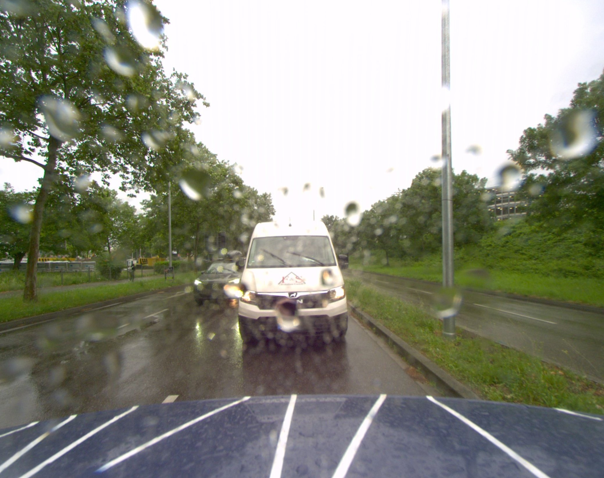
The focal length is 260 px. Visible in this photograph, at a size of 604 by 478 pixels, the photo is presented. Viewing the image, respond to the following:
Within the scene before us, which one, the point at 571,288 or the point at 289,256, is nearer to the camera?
the point at 289,256

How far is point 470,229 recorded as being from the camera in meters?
20.8

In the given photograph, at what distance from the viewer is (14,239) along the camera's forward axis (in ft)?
77.7

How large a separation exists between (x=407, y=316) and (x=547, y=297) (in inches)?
340

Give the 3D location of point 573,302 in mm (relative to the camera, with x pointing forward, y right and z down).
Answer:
(9689, 9774, 2315)

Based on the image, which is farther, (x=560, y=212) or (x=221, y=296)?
(x=560, y=212)

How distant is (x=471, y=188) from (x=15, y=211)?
126ft

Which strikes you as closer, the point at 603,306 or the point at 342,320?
the point at 342,320

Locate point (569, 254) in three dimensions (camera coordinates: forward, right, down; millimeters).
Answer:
(19163, 18795, 1171)

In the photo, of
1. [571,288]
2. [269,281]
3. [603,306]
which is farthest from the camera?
[571,288]

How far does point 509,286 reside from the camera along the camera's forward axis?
14.3 m

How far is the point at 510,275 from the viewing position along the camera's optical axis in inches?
729

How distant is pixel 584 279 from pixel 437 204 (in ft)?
42.0

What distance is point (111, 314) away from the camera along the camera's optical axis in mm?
8568

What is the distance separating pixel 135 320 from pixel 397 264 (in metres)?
39.8

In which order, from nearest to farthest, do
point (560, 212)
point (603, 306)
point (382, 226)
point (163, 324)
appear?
point (163, 324) → point (603, 306) → point (560, 212) → point (382, 226)

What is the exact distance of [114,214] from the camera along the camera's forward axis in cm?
1300

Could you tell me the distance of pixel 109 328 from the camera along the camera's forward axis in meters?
6.79

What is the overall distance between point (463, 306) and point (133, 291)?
14.9 m

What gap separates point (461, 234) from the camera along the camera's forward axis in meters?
21.4

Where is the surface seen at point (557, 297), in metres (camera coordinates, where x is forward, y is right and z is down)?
(10.35, 9.84, 2.29)

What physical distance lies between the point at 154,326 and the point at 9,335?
3.30 metres

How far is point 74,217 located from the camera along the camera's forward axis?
11.4m
